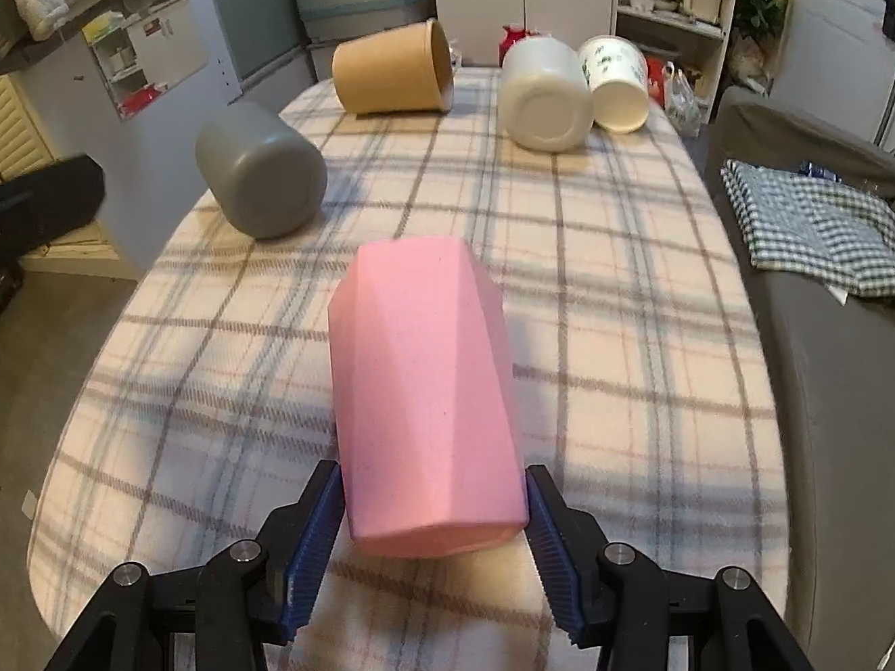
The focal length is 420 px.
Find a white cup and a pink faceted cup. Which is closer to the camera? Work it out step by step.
White cup: at (615, 67), depth ≈ 25.6 cm
Pink faceted cup: at (431, 460), depth ≈ 10.2 cm
Compare the depths: 10.2 < 25.6
Closer: pink faceted cup
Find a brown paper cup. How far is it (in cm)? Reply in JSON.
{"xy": [397, 70], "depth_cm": 27.3}
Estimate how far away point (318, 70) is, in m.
1.502
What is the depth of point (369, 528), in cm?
10.0
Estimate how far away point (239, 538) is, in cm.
15.1
